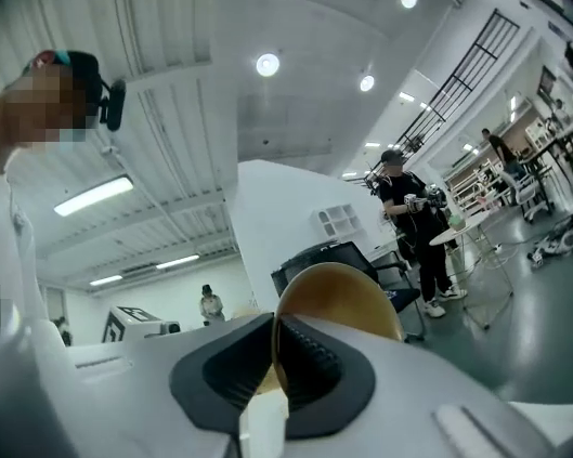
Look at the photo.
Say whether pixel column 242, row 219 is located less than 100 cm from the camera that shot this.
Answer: nope
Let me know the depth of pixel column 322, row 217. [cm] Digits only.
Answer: 322
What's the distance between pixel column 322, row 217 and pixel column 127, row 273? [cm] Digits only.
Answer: 551
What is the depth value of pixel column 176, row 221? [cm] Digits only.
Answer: 291
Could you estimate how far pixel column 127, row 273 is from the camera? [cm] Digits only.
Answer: 345
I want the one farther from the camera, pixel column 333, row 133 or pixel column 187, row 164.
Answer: pixel column 333, row 133
